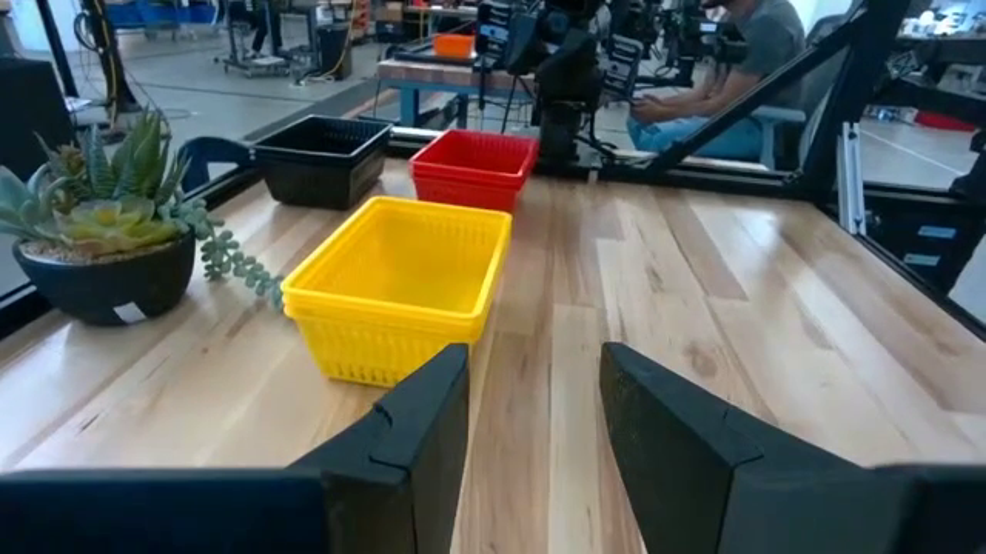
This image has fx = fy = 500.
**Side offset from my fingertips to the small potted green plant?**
Left: 0.258 m

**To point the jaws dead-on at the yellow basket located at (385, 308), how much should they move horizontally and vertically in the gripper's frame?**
Left: 0.070 m and down: 0.049 m

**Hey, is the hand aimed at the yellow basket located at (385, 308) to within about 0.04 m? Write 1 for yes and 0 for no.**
0

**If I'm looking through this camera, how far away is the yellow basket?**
0.267 m

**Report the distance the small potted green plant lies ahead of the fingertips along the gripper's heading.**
0.210 m

